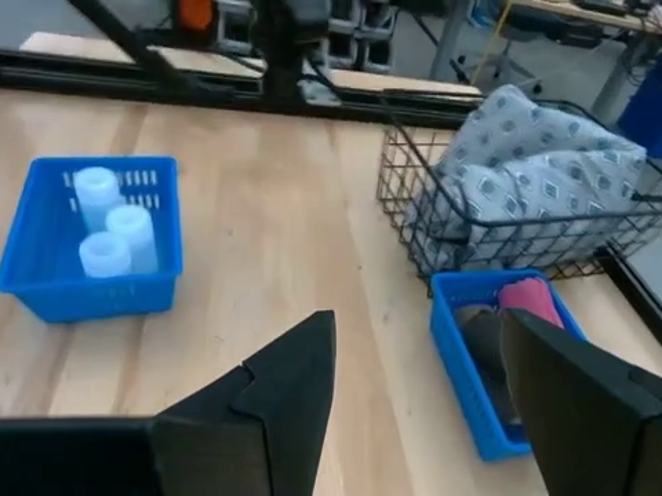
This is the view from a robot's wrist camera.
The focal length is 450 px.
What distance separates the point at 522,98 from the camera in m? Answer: The depth is 0.449 m.
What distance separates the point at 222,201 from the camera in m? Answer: The depth is 0.488 m.
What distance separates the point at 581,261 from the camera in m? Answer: The depth is 0.486 m.
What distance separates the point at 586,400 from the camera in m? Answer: The depth is 0.066 m.
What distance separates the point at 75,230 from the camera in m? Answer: The depth is 0.424 m.
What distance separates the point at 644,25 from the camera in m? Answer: The depth is 2.055 m.
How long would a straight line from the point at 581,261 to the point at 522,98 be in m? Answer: About 0.197 m apart.
